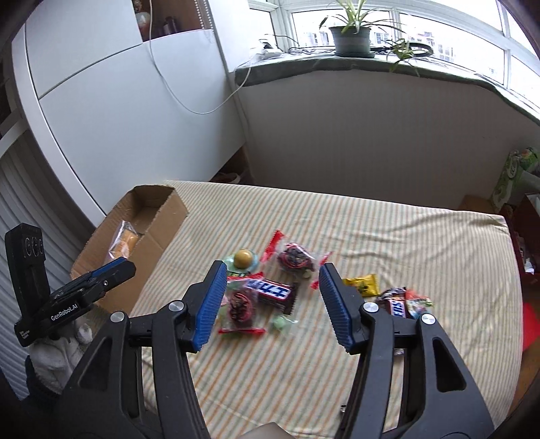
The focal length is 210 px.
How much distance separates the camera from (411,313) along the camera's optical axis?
6.66 inches

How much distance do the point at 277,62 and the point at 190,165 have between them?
1.462ft

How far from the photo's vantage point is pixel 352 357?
0.564 feet

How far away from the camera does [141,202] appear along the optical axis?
433 mm

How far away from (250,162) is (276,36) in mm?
833

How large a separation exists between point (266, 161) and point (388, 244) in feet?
2.33

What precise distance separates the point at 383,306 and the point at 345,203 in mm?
180

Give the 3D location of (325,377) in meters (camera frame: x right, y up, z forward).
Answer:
(0.057, -0.173, 0.163)

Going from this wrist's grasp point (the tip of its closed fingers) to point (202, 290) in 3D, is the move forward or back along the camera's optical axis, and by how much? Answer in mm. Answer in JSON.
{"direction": "back", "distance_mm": 44}

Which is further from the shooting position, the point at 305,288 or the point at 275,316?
the point at 305,288

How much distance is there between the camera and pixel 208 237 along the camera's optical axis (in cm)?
34.0

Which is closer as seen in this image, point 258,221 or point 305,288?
point 305,288

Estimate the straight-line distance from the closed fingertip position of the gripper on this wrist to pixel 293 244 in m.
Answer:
0.14

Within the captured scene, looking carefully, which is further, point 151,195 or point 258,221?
point 151,195

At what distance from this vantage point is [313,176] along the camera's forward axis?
834 millimetres

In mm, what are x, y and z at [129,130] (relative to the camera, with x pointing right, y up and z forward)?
(-347, 204, 394)

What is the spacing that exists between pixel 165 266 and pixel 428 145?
0.80 m

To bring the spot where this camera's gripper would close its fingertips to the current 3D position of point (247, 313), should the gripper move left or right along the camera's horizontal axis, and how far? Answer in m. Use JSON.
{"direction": "left", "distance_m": 0.026}

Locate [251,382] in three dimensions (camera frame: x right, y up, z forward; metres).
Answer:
(-0.021, -0.186, 0.171)

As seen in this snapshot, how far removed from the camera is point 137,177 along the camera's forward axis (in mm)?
448

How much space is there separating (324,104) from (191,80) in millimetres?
437

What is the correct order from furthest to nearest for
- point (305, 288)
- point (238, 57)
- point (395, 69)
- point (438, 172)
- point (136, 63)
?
point (238, 57), point (438, 172), point (395, 69), point (136, 63), point (305, 288)

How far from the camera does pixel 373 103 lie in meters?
0.53

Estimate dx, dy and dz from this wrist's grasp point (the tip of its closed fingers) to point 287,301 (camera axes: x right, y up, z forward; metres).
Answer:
(0.018, -0.065, 0.096)

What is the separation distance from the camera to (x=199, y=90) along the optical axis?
22.20 inches

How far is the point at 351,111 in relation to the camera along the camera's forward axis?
22.76 inches

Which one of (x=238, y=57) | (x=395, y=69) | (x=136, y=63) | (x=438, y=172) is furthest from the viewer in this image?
(x=238, y=57)
